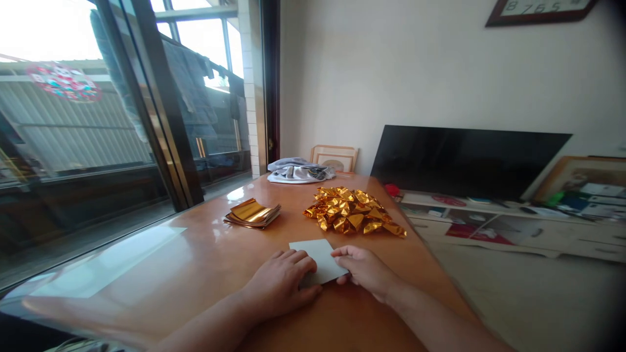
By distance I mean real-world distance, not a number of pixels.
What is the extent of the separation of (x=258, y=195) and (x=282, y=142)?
878 millimetres

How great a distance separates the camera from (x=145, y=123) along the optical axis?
64.5cm

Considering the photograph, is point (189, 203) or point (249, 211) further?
point (189, 203)

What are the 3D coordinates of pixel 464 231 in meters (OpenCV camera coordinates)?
(1.366, 0.613, 1.429)

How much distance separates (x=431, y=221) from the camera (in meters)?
1.422

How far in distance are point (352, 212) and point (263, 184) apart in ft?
4.611

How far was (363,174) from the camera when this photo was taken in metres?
1.904

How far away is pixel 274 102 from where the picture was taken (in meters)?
1.308

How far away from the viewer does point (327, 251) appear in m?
0.380

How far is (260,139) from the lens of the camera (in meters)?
1.499

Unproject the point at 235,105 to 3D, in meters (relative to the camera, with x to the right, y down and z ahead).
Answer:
(-1.125, -1.413, 2.212)

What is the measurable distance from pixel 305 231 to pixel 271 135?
126.0cm

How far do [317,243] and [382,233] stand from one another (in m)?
0.225

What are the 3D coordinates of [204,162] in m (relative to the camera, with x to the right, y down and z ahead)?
(-0.898, -0.197, 1.270)

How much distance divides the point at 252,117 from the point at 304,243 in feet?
4.940

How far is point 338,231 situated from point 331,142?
1624 millimetres

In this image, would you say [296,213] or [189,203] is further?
[189,203]

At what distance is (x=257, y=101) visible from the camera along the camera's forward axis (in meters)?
1.293

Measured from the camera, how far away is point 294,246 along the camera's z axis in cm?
41.2

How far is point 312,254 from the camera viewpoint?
0.372 m
